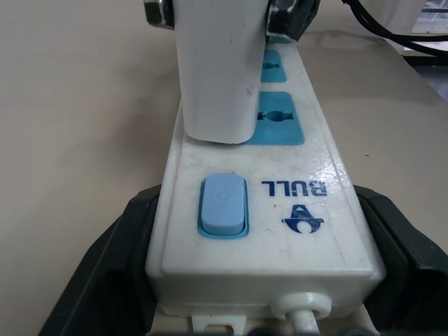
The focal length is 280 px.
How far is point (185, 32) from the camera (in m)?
0.066
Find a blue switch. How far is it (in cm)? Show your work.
Pixel: (224, 205)
Edge pixels: (199, 204), (247, 204)
Apparent size = 247 − 199 = 48 px
Real size ≈ 1.3 cm
Distance from the camera = focal length × real size / apparent size = 280 × 1.3 / 48 = 7.6 cm
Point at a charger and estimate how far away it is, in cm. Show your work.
Pixel: (218, 70)
Edge pixels: (179, 72), (261, 72)
Apparent size = 261 − 179 = 82 px
Real size ≈ 2.2 cm
Distance from the camera = focal length × real size / apparent size = 280 × 2.2 / 82 = 7.5 cm
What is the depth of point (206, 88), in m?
0.075
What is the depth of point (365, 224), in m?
0.071
